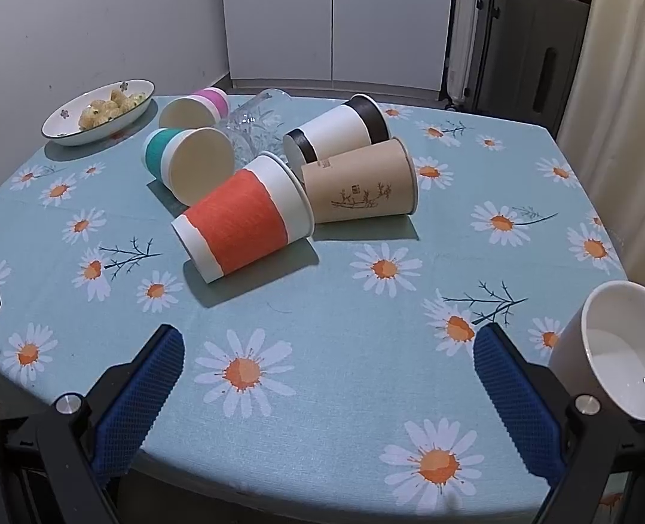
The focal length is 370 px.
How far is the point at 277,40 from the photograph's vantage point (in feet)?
4.69

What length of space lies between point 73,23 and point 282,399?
103.4 cm

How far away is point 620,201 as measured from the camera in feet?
2.67

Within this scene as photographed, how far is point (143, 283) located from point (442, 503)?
267 millimetres

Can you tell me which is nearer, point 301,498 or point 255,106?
point 301,498

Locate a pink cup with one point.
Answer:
(196, 109)

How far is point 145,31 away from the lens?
0.95 m

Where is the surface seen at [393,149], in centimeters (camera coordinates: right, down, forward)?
(5.8, -9.2, 28.7)

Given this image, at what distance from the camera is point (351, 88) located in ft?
5.08

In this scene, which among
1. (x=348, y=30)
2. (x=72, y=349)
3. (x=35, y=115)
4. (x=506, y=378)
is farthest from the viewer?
(x=348, y=30)

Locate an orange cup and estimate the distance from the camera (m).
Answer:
(244, 224), 0.251 m

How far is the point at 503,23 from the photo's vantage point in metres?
0.81

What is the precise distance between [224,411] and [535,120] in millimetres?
1215

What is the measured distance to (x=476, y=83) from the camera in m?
1.10

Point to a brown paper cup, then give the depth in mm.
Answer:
(361, 189), 285 mm

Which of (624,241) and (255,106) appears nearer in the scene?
(255,106)

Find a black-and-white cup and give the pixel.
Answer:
(340, 131)

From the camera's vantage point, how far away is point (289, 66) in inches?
59.79

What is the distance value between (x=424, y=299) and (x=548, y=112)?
107.4cm

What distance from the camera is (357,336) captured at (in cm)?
24.7

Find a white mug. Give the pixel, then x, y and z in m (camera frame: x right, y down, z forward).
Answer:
(624,352), at (0.221, 0.073, 0.196)

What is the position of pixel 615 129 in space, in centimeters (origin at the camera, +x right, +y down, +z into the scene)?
(85.2, -36.1, 75.8)

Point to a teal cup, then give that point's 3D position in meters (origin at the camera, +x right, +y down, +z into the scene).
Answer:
[188,158], at (-0.121, -0.091, 0.304)
